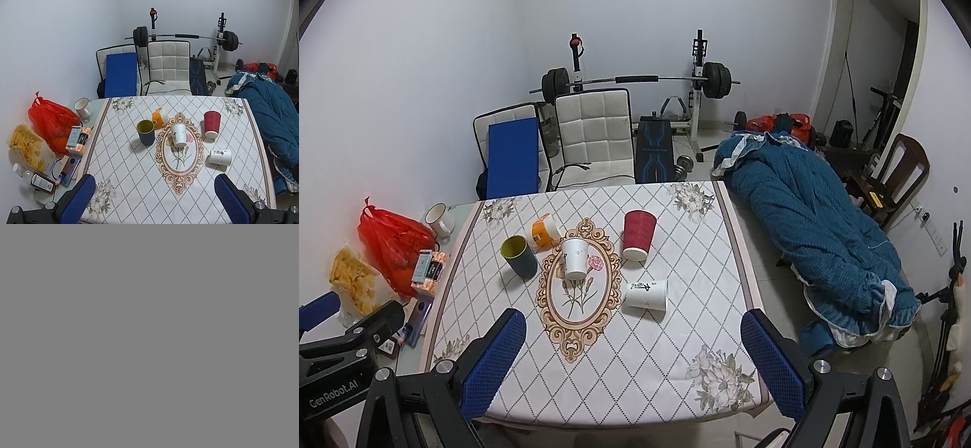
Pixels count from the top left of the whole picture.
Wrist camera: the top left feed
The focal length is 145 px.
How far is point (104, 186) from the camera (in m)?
0.55
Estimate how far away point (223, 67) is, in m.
2.31
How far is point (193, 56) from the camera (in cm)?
215.7
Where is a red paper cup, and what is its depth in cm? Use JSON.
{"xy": [212, 124], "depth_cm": 61.6}
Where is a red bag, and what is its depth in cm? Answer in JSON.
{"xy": [51, 123], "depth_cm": 57.3}
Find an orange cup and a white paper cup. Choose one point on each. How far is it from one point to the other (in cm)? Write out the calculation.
Orange cup: at (159, 117), depth ≈ 65.5 cm
White paper cup: at (179, 135), depth ≈ 60.3 cm
Difference across the image ≈ 11.2 cm
Depth difference = 65.5 − 60.3 = 5.2 cm
Distance = √(difference across the image² + depth difference²) = √(11.2² + 5.2²) = 12.3 cm
